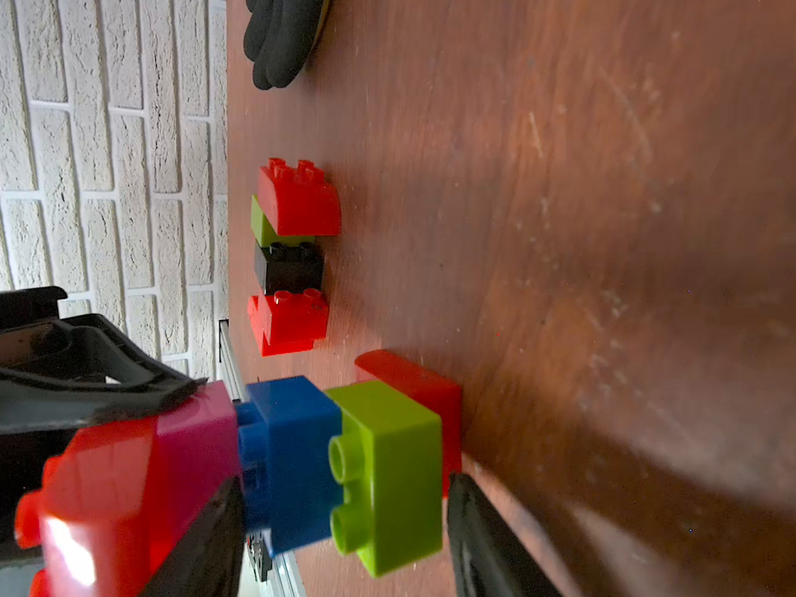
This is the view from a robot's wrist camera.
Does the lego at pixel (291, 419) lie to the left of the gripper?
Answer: yes
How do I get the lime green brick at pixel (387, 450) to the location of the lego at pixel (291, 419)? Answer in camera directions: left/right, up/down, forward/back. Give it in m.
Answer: 0.023 m left; 0.004 m up; 0.007 m forward
